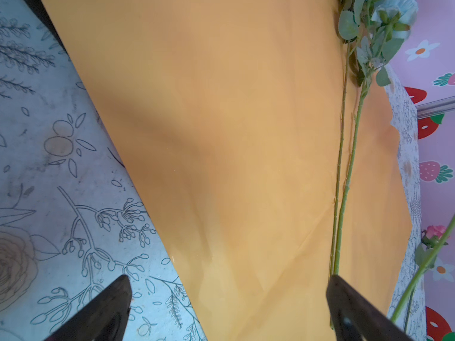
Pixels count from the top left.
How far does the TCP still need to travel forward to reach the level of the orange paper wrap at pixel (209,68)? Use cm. 13.3 centimeters
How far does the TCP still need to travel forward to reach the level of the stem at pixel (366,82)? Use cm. 32.2 centimeters
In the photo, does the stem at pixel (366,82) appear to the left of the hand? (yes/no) no
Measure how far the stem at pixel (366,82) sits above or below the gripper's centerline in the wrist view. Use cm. up 6.1 centimeters
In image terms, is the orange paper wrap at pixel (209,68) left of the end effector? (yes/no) yes
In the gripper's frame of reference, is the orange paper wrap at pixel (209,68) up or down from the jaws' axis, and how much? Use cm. up 8.4 centimeters
